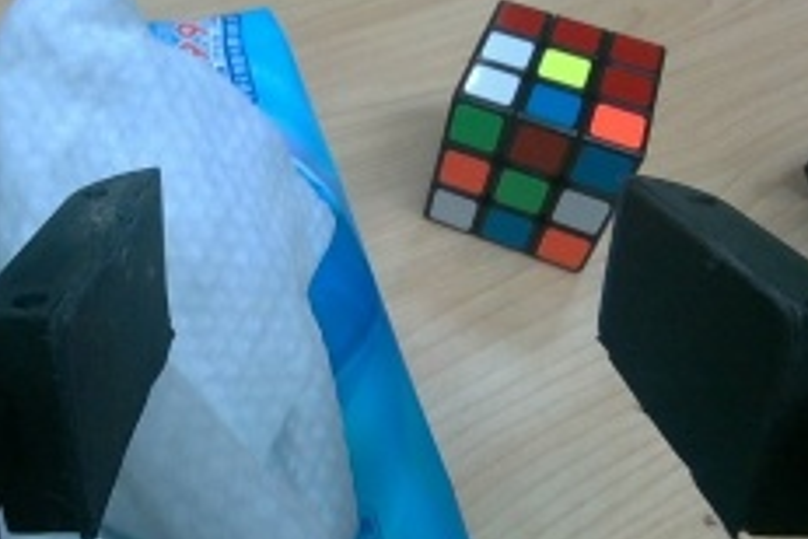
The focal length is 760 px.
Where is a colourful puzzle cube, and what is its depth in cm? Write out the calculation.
Pixel: (557, 89)
Endpoints: (506, 243), (585, 25)
Apparent size = sqrt((585 - 506)^2 + (243 - 25)^2) = 232 px
Physical size ≈ 7.4 cm
Depth = focal length * physical size / apparent size = 760 * 7.4 / 232 = 24.2 cm
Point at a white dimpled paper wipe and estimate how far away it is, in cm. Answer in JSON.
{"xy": [99, 106], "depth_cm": 14.3}
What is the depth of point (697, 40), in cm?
33.9
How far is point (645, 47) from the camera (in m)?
0.242
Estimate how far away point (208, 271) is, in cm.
13.6
